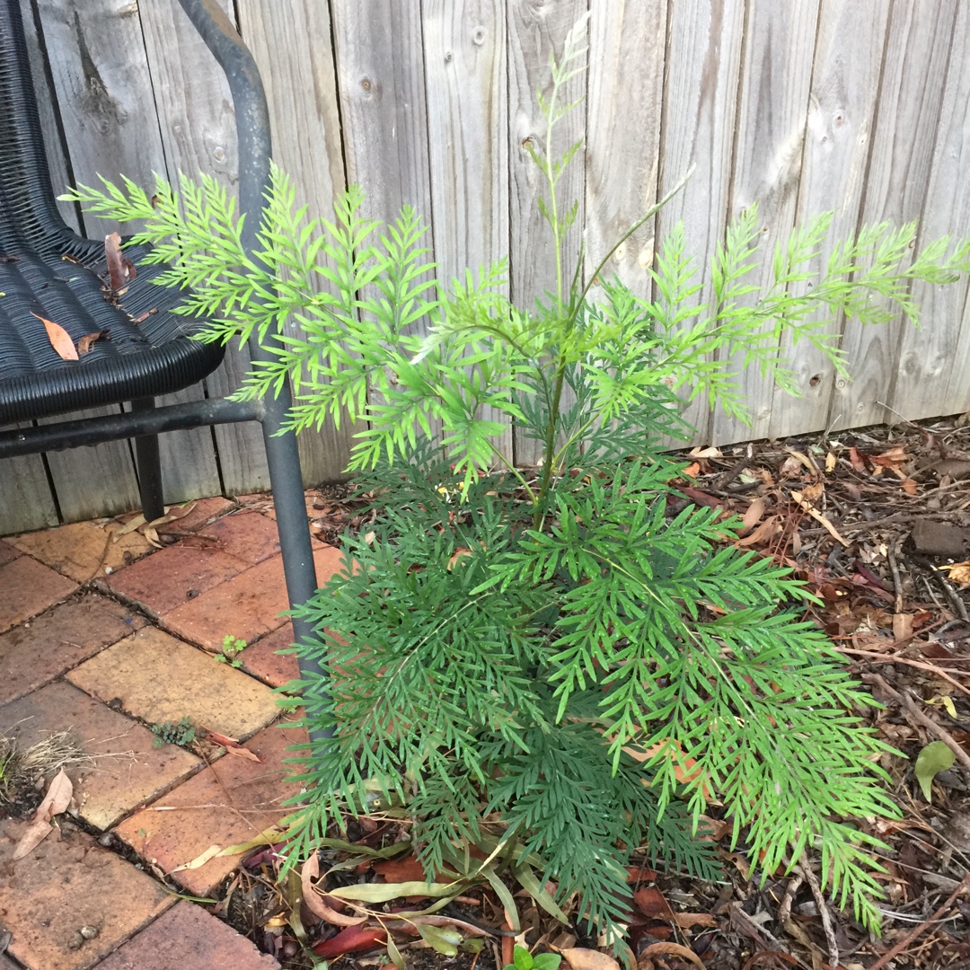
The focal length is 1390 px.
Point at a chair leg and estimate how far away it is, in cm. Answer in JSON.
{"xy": [289, 510], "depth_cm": 133.8}
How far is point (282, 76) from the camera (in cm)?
168.9
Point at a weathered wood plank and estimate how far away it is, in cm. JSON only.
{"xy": [93, 475], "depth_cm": 183.4}
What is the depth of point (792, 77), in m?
1.84
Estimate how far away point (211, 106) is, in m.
1.70
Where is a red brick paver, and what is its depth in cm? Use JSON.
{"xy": [177, 685], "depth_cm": 156.7}
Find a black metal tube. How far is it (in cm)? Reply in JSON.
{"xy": [148, 467], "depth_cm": 177.6}
